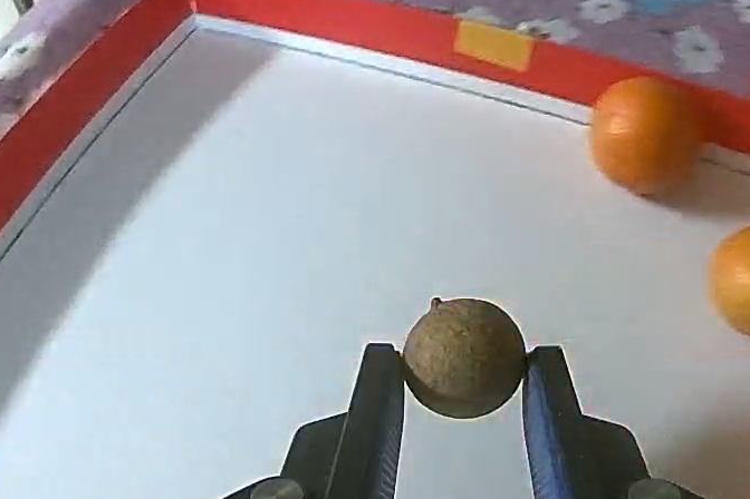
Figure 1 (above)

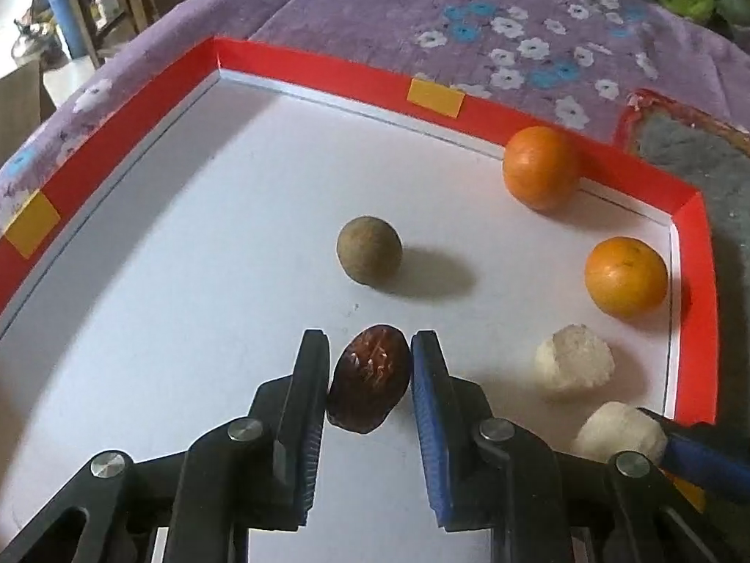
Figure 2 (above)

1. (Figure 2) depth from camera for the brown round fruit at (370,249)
Approx. 0.150 m
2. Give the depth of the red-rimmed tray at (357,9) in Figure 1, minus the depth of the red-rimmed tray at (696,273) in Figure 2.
0.074 m
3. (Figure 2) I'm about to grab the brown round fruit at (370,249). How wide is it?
Approx. 0.022 m
